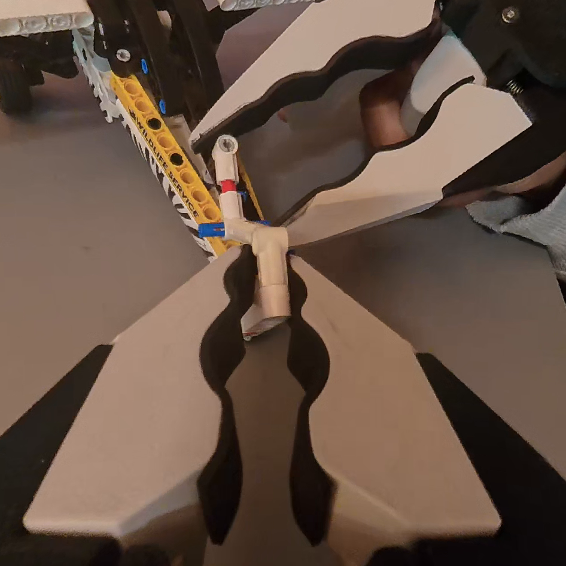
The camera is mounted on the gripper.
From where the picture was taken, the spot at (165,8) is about 7.1 in away.
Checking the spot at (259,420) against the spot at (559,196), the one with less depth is the spot at (259,420).
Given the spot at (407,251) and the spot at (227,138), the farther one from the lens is the spot at (407,251).
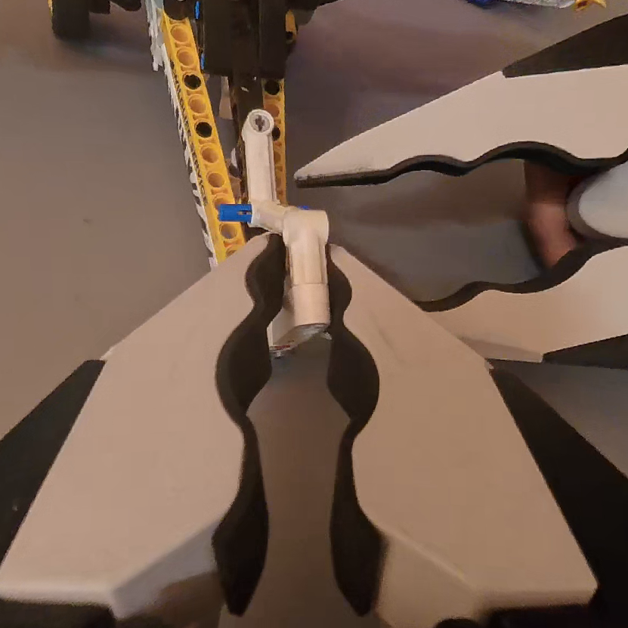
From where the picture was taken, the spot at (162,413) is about 3.4 in away.
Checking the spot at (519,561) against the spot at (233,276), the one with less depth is the spot at (519,561).
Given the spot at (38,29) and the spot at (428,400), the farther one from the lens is the spot at (38,29).
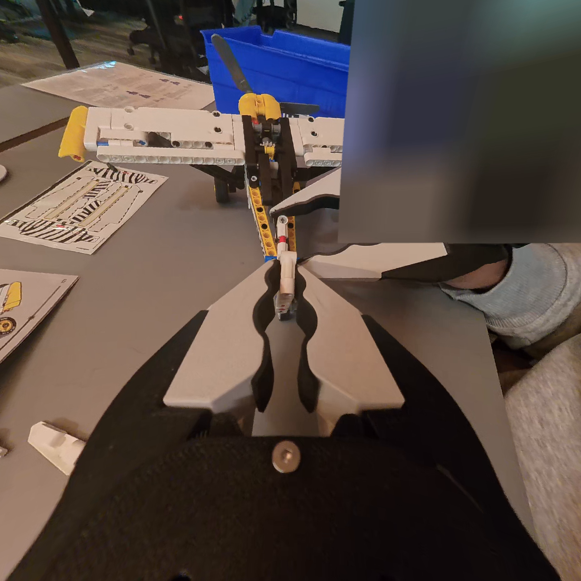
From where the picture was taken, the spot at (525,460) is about 6.5 in away.
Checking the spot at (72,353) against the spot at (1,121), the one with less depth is the spot at (72,353).
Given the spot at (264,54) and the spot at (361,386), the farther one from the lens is the spot at (264,54).
